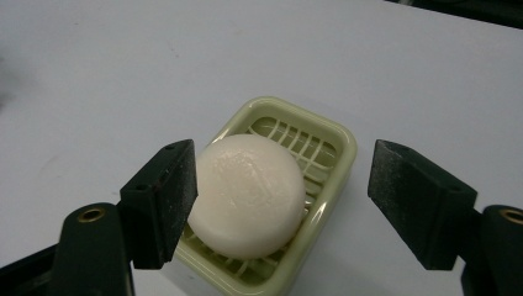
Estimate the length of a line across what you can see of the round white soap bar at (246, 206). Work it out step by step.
Real span ≈ 6.5 cm
Endpoints: (239, 258), (257, 135)
Span in the image = sqrt((257 - 239)^2 + (258 - 135)^2) = 124 px
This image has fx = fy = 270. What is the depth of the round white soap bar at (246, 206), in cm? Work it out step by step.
Distance from the camera = focal length * real span / span in the image = 270 * 6.5 / 124 = 14.2 cm
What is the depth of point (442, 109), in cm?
21.8
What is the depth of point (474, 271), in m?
0.064
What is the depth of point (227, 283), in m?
0.131
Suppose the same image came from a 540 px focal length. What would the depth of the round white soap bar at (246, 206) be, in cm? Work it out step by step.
Distance from the camera = focal length * real span / span in the image = 540 * 6.5 / 124 = 28.3 cm
